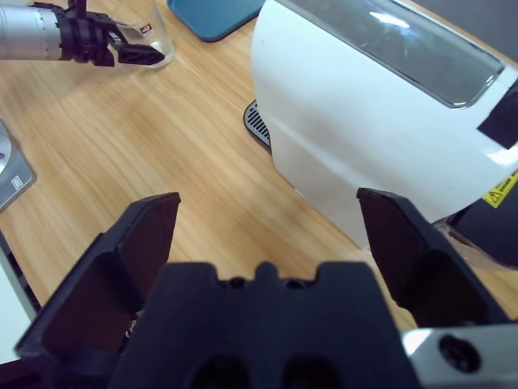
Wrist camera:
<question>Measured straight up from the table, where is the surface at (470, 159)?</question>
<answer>About 206 mm.</answer>
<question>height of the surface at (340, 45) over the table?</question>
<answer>About 213 mm.</answer>
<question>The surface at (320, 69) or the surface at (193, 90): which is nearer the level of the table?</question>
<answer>The surface at (193, 90).</answer>
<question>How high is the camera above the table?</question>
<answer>About 334 mm.</answer>
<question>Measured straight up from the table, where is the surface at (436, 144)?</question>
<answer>About 202 mm.</answer>
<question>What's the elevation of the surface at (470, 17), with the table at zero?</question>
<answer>About 0 mm.</answer>
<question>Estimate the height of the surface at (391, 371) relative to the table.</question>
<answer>About 287 mm.</answer>
